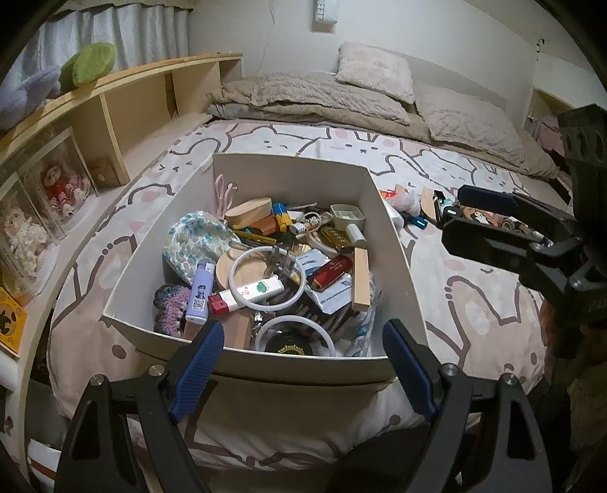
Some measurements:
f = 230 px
**Question:** At what distance from the camera does the spot at pixel (386, 444) appear? Round it. Spell it out.
**Answer:** Seventeen centimetres

**Question:** How far back from the lens is the spot at pixel (137, 109)? Round it. Spell it out.
**Answer:** Sixty centimetres

**Question:** Taking depth into account, what's the distance between the spot at pixel (243, 211) and the spot at pixel (371, 322)? Round it. Spell it out.
**Answer:** Twenty-five centimetres

